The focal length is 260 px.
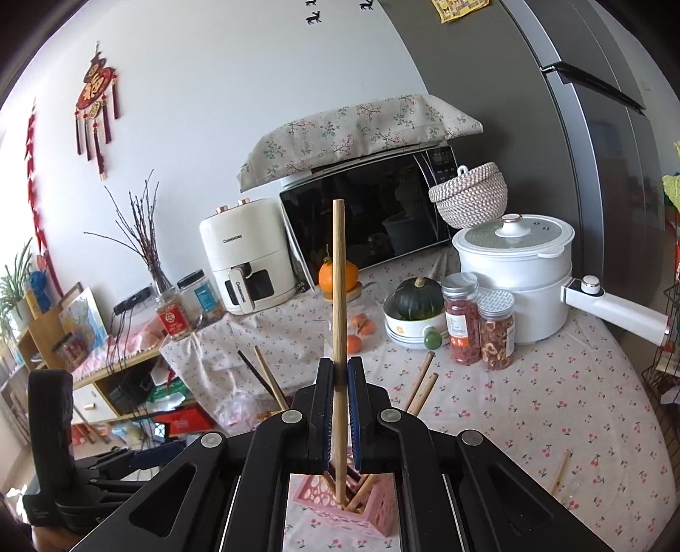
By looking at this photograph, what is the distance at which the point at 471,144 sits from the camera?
66.7 cm

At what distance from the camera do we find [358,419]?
0.079 m

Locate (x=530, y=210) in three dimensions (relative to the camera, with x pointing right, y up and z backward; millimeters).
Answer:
(516, 244, -554)

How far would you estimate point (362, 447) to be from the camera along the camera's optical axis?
6.9 centimetres

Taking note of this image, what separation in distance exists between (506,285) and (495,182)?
0.218 m

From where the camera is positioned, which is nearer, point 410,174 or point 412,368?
point 412,368

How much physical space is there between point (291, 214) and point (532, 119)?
0.640 metres

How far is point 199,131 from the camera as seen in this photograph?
0.701 metres

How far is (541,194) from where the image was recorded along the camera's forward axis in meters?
0.487

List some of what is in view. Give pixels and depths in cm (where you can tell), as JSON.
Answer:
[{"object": "wooden chopstick", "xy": [339, 297]}, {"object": "pink holder", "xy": [374, 512], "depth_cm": 17.0}]

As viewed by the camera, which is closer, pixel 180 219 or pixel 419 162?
pixel 419 162

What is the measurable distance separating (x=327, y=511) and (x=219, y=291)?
0.668 m

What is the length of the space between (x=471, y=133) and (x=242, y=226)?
617 millimetres

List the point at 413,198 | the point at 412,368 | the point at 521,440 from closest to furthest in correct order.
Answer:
the point at 521,440, the point at 412,368, the point at 413,198

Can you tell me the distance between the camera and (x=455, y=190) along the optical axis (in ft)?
1.386

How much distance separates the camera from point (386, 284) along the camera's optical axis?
2.203ft

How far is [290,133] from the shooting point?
1.580 feet

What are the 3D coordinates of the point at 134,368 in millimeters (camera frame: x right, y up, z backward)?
(-823, -277, -772)
